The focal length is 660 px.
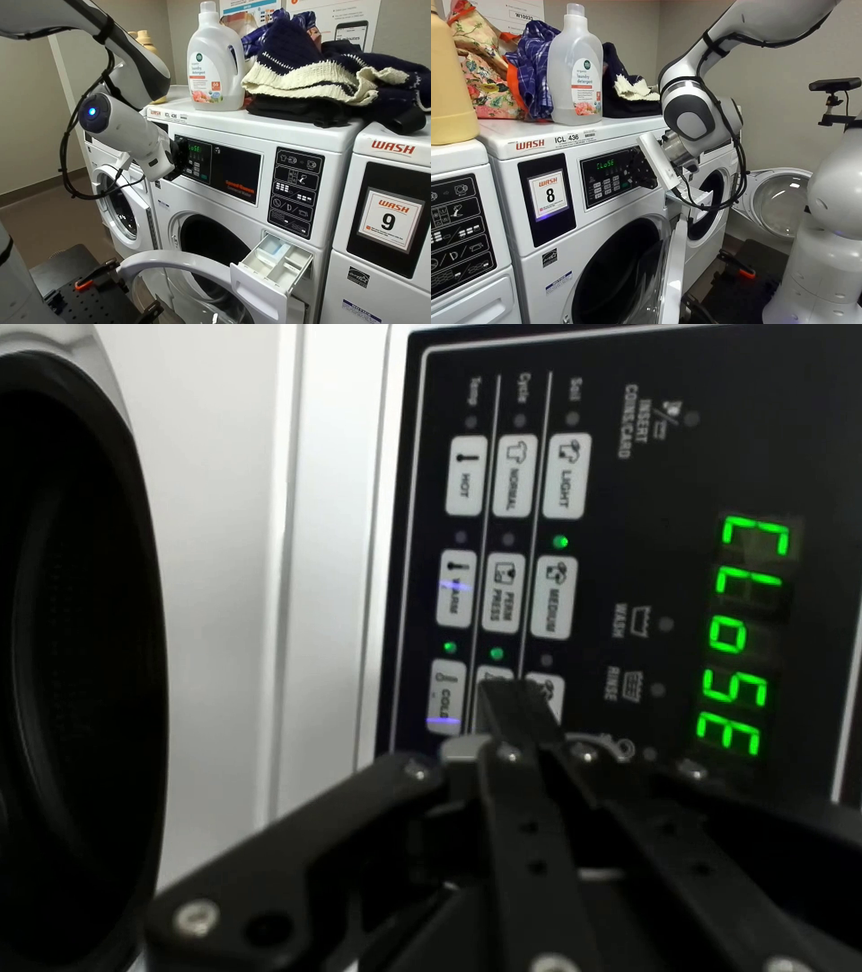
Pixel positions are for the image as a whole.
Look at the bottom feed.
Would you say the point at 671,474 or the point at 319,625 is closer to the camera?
the point at 671,474

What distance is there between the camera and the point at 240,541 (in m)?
0.270

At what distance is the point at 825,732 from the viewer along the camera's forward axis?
0.175 m

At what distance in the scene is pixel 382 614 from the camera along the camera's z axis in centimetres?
23.5

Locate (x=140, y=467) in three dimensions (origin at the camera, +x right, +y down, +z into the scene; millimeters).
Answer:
(-144, -89, 318)

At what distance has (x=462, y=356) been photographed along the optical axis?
21.9 centimetres

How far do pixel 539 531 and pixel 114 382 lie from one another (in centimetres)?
25.1

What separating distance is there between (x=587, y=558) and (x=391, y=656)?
0.075 m

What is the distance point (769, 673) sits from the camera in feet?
0.591

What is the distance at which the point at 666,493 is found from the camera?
0.191 metres

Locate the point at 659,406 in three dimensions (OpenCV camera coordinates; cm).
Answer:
(6.4, -6.8, 19.1)

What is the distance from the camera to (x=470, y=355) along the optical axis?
217 millimetres

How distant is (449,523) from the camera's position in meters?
0.222

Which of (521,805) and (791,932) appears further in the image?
(521,805)

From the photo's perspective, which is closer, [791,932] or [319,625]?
[791,932]

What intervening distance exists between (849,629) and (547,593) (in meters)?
0.077

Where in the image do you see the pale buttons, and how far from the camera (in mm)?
(503, 593), 214 mm

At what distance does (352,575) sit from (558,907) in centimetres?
17.8
